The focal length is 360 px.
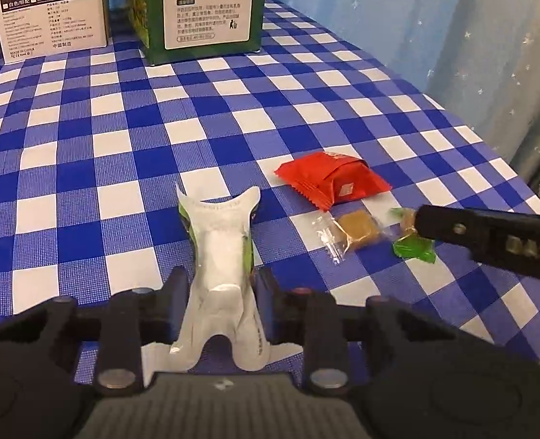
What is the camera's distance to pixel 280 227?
8.48 inches

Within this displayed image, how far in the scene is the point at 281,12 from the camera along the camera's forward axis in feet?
1.628

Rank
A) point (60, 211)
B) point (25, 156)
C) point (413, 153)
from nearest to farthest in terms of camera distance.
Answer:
point (60, 211) → point (25, 156) → point (413, 153)

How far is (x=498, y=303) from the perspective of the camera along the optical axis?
199 millimetres

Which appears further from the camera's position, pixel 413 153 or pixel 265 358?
pixel 413 153

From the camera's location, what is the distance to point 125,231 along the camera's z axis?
0.639ft

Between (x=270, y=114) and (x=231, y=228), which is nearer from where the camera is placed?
(x=231, y=228)

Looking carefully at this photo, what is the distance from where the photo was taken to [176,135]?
25.5 centimetres

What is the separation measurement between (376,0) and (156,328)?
2.526 ft

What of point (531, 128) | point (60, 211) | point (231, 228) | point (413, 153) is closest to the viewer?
point (231, 228)

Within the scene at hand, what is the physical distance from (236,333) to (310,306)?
56 mm

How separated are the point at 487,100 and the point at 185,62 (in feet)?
2.755

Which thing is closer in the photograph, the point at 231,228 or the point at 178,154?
the point at 231,228

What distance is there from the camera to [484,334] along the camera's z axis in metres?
0.183

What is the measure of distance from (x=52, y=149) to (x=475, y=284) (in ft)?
1.009

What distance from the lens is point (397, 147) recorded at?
0.288 metres

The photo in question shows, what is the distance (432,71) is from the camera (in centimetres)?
82.6

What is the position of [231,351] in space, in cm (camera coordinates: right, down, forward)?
(-1.6, 6.0, 15.6)

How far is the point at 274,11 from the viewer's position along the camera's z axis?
1.618 ft

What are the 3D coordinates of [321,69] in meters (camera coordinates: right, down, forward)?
(0.058, -0.157, 0.358)

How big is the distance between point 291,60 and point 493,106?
0.753 metres

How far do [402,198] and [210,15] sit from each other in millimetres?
247

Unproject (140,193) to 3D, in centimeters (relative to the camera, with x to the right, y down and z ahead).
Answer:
(-8.0, -1.6, 21.4)
